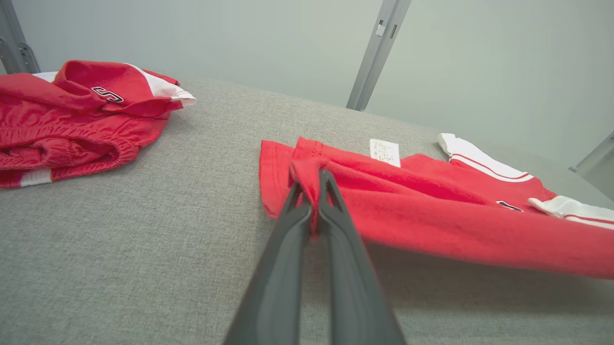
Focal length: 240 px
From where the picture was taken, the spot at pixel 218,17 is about 22.2 in away.
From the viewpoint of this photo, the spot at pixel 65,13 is 21.0 in away.
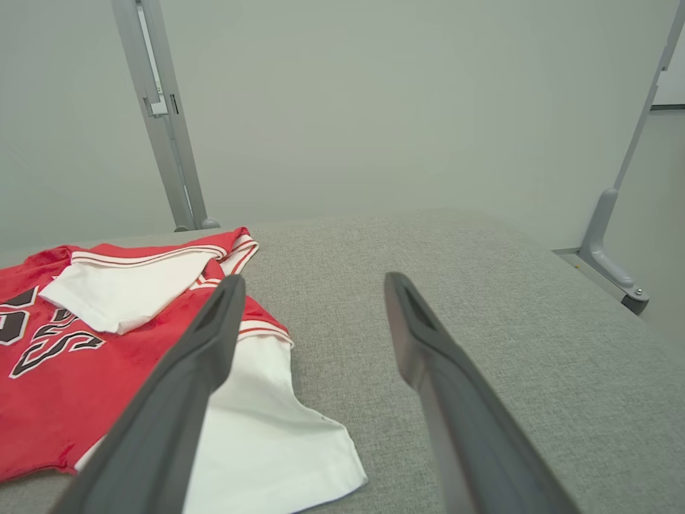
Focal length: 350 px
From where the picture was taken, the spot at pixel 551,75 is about 26.0 in away.
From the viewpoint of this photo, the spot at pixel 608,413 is 9.3 in away.
